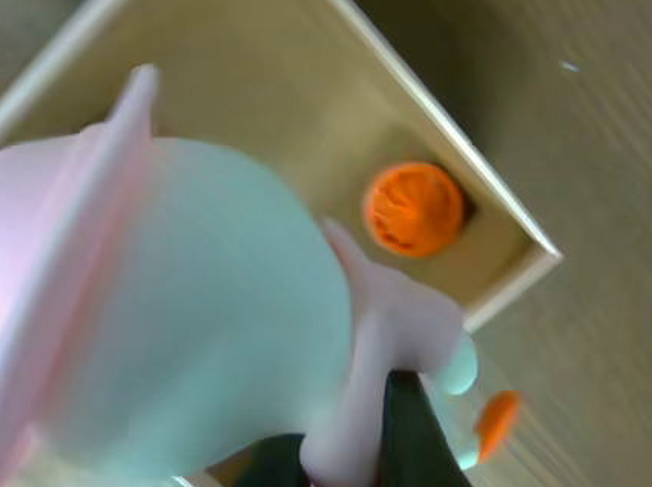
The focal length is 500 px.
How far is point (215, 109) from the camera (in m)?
0.282
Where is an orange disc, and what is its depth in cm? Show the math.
Position in the image: (414, 202)
Edge pixels: (365, 209), (464, 209)
Size in the image = 464 - 365 = 99 px
Actual size ≈ 5.4 cm
Distance = focal length · actual size / size in the image = 500 · 5.4 / 99 = 27.3 cm
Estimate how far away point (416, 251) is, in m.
0.275
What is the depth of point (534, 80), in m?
0.281
